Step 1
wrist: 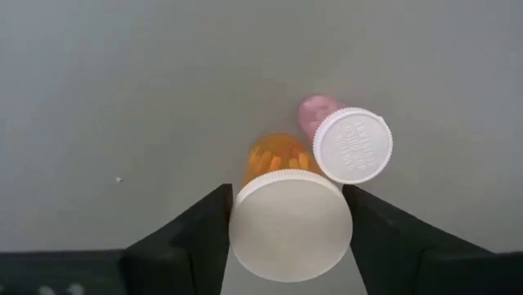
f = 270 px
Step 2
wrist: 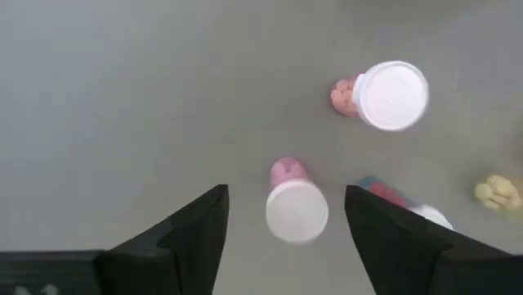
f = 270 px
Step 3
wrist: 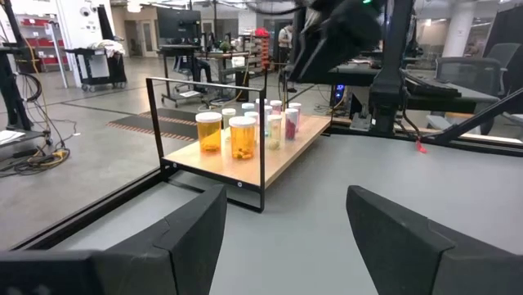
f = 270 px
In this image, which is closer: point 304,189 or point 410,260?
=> point 410,260
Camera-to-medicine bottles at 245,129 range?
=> 0.442 m
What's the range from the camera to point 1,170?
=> 1.916 m
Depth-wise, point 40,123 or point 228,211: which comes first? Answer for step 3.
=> point 228,211
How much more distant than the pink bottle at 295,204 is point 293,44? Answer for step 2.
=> 0.049 m
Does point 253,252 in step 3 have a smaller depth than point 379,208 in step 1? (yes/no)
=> no
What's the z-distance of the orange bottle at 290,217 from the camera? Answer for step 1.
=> 0.084 m
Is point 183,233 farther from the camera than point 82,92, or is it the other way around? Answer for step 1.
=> point 82,92
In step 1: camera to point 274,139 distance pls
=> 0.144 m
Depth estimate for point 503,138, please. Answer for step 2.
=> 0.173 m
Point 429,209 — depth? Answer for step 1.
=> 0.170 m
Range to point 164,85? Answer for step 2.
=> 0.166 m
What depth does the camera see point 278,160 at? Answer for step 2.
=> 0.174 m
